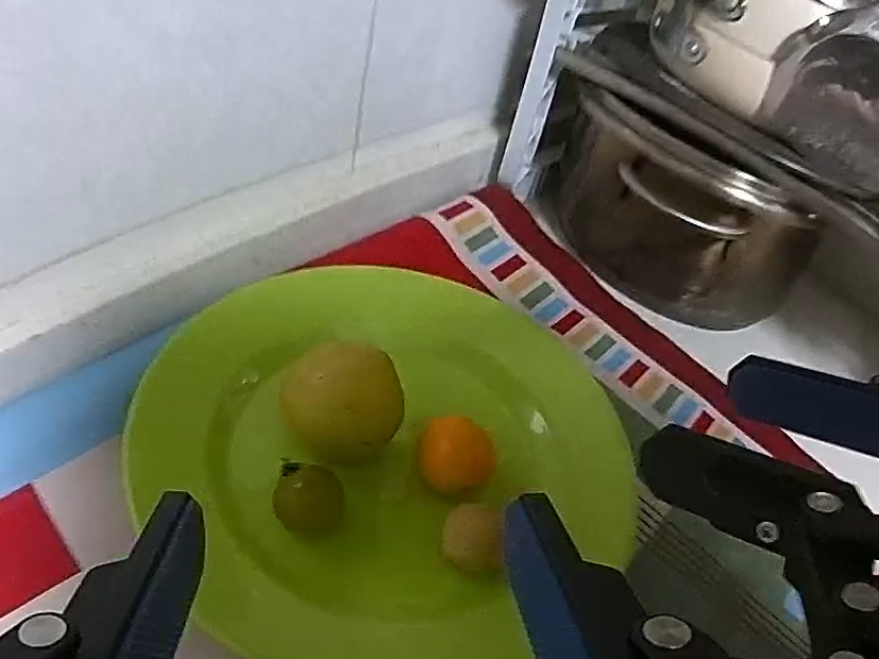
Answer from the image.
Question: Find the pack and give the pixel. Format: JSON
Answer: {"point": null}

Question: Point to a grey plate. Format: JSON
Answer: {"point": null}

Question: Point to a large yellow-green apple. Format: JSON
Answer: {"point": [341, 402]}

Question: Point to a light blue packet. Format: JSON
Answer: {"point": null}

